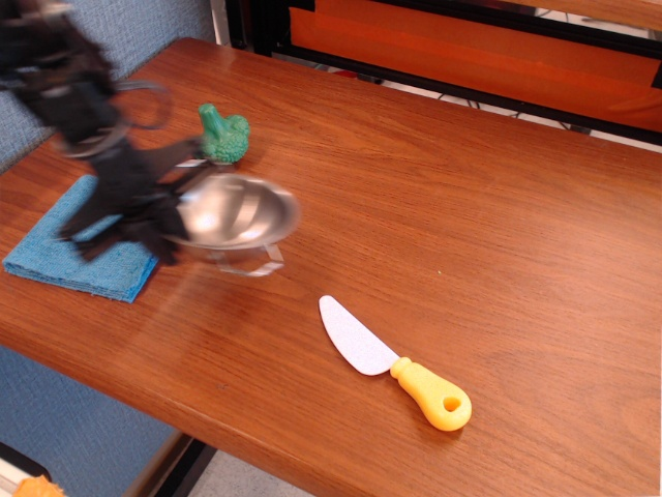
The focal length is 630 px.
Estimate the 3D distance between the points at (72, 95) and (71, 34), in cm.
3.1
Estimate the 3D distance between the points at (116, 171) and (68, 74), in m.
0.059
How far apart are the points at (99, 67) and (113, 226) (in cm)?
10.3
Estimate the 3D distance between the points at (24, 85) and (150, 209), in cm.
10.0
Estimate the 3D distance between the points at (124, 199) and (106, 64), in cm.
7.6
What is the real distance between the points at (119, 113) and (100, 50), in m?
0.035
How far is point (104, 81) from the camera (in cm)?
31.9
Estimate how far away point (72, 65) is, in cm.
31.9
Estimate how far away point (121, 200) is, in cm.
36.6
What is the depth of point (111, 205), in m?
0.370
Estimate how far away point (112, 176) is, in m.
0.354
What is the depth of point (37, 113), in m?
0.327
